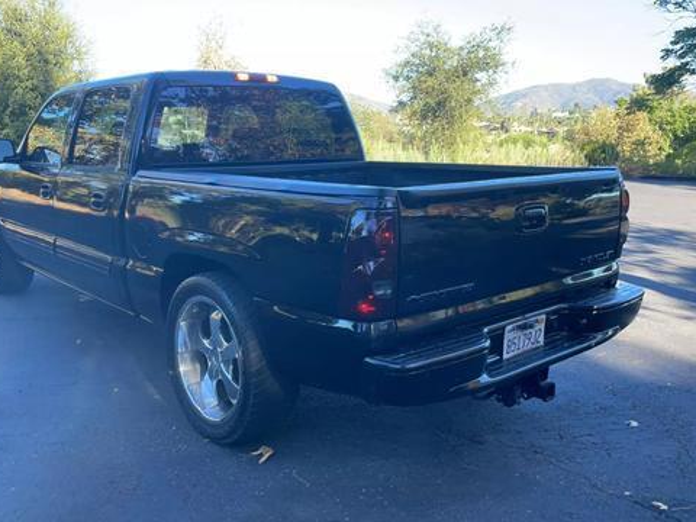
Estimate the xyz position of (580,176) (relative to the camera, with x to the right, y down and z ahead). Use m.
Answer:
(1.17, -0.43, 3.36)

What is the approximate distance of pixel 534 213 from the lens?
308cm

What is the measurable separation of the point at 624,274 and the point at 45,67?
20633 mm

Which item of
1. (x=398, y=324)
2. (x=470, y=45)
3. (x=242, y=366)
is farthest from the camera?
(x=470, y=45)

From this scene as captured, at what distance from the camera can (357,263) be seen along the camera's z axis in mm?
2555

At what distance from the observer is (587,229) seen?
344 centimetres

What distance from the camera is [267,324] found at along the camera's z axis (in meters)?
3.02

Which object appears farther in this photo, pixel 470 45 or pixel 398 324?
pixel 470 45

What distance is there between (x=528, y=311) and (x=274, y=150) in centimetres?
207

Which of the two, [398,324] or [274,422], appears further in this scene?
[274,422]

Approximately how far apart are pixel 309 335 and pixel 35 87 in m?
22.4

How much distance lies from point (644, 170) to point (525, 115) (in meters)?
16.8

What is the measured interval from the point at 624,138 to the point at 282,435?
26304mm

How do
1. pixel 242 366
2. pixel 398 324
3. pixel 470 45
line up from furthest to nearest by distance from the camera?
pixel 470 45
pixel 242 366
pixel 398 324

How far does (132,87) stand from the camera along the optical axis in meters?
4.06

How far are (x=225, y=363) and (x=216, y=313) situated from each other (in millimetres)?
259

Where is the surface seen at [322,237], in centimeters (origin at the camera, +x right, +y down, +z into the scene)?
(-10, -10, 266)

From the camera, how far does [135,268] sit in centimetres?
388

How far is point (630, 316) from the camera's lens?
367cm

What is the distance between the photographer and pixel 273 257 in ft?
9.53

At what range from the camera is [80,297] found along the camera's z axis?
244 inches

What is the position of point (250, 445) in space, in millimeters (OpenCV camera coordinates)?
(-497, 938, 3338)
